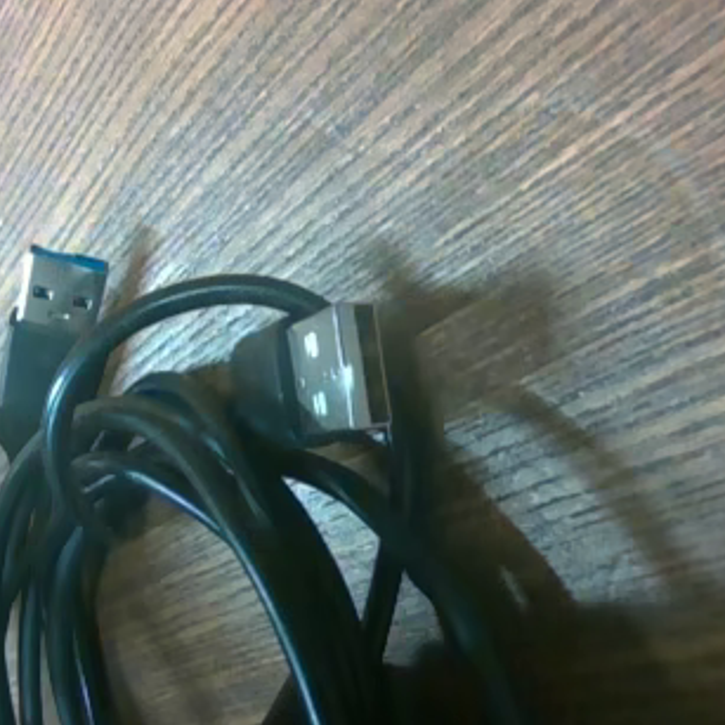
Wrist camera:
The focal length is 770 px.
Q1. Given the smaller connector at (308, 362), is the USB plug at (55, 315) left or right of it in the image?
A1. Left.

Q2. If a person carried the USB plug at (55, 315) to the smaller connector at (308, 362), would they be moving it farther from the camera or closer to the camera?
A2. Closer.

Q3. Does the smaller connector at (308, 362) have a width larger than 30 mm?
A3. No.

